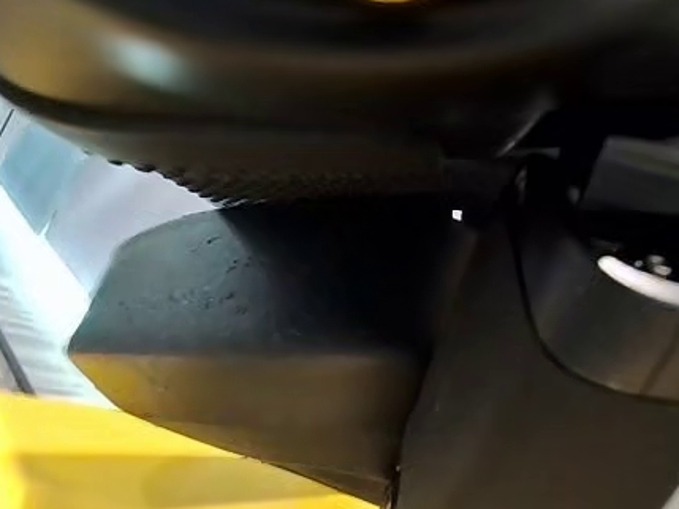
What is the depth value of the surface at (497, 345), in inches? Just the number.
2.3

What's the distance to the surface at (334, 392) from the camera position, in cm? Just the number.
8.5

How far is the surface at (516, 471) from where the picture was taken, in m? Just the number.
0.062

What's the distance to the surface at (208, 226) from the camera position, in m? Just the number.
0.113

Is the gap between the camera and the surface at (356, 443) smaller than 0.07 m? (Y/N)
N

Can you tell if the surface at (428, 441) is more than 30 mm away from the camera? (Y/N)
Y

